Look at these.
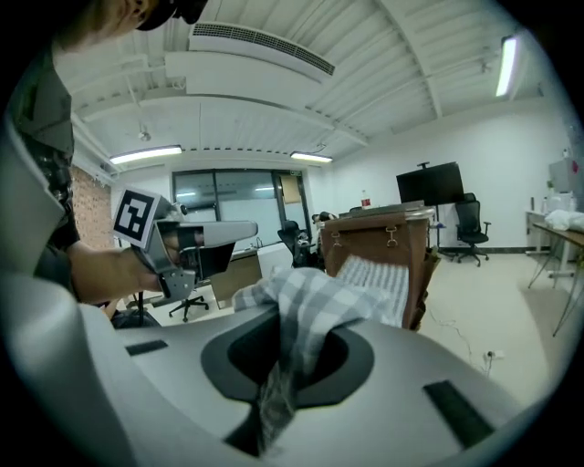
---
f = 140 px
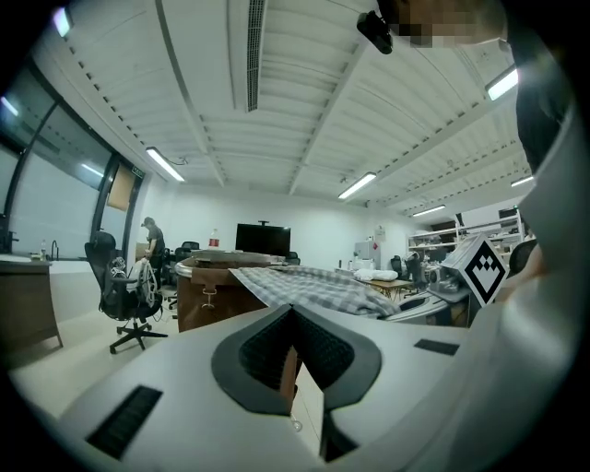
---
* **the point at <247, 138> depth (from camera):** 205 cm
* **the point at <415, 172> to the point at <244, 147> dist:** 372 cm
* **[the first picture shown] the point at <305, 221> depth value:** 430 cm
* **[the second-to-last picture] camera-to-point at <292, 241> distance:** 207 cm
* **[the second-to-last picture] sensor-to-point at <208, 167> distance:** 286 cm
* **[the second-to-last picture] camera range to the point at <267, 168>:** 365 cm
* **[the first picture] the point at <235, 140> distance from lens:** 242 cm
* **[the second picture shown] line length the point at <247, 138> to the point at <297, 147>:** 89 cm
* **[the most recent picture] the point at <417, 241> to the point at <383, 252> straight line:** 197 cm
